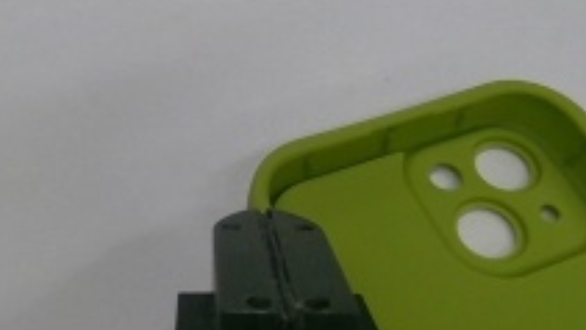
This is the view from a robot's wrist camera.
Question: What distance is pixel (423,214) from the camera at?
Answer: 125mm

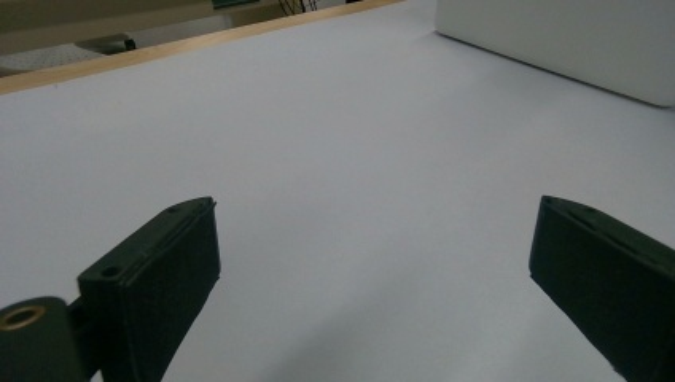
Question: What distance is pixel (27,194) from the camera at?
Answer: 200mm

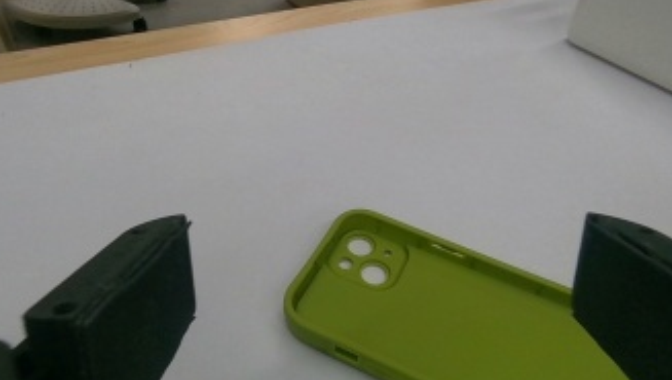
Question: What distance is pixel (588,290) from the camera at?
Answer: 91mm

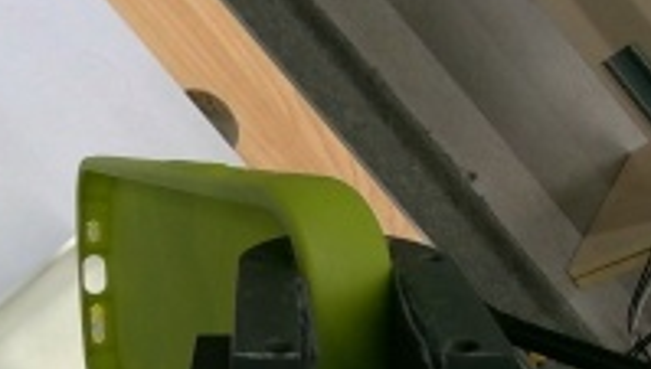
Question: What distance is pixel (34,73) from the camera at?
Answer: 378mm

